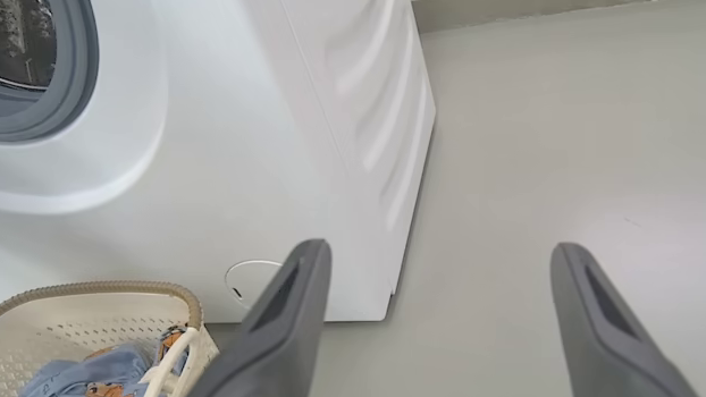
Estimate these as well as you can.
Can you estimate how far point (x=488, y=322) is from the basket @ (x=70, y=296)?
17.6 in
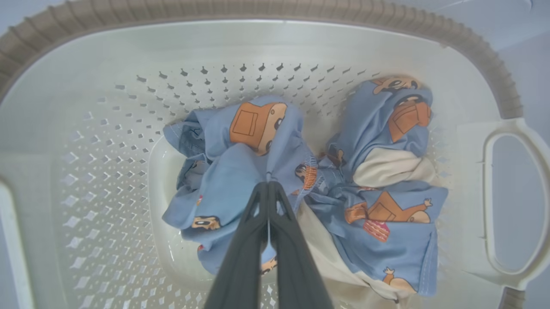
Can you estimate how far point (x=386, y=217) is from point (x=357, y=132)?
2.5 in
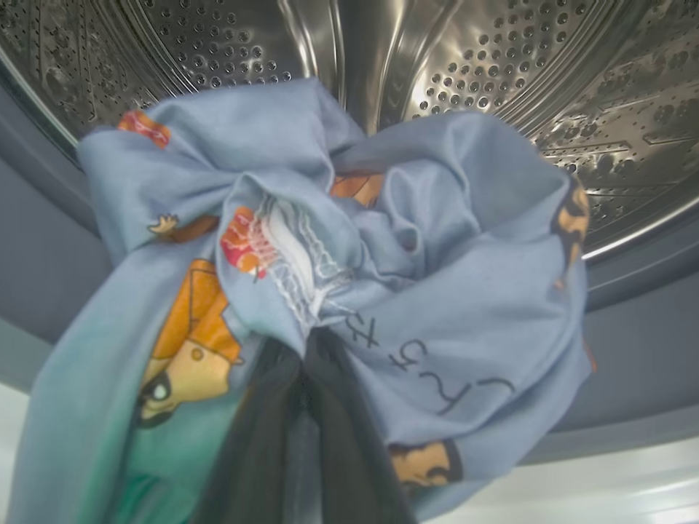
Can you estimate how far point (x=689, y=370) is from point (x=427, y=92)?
11.5 in
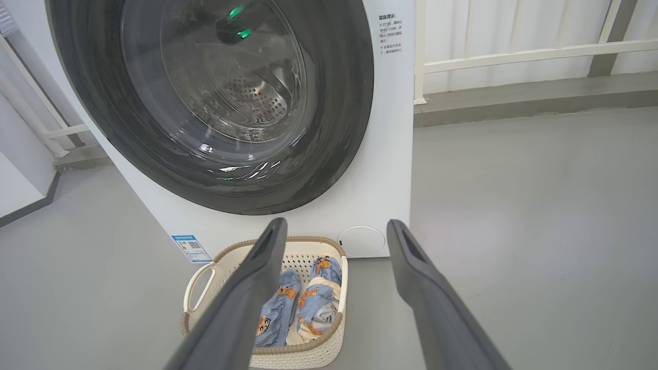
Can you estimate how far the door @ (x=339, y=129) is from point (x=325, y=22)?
5.3 in
